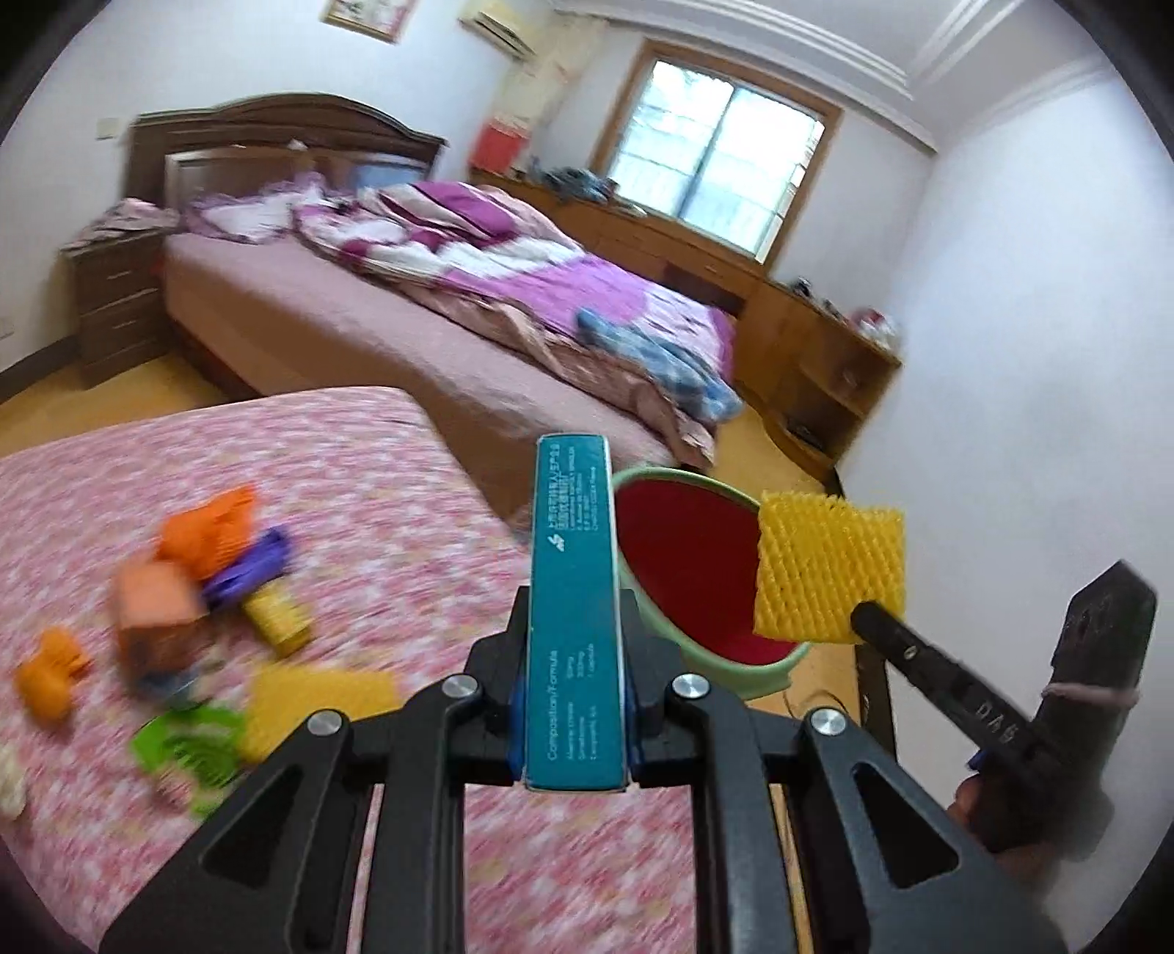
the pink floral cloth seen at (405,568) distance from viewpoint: 28.7 centimetres
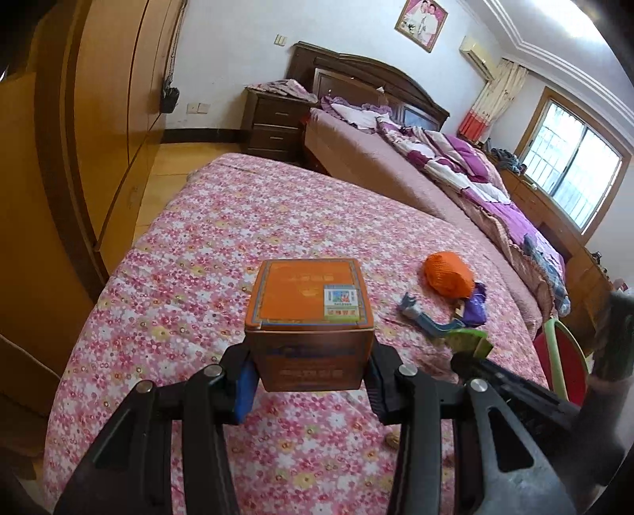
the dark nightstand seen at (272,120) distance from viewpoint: 148.7 centimetres
